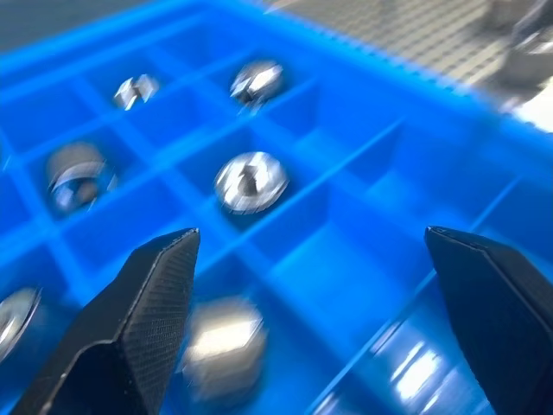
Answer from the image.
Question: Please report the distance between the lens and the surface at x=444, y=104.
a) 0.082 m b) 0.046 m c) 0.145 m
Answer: c

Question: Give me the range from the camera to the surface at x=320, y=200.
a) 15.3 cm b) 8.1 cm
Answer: a

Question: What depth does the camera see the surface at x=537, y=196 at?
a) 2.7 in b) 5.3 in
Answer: b

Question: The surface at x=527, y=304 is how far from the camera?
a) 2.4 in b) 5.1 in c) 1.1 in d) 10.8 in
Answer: a

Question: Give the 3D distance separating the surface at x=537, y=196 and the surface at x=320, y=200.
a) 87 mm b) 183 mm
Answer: a

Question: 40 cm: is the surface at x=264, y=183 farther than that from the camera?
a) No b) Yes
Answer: a

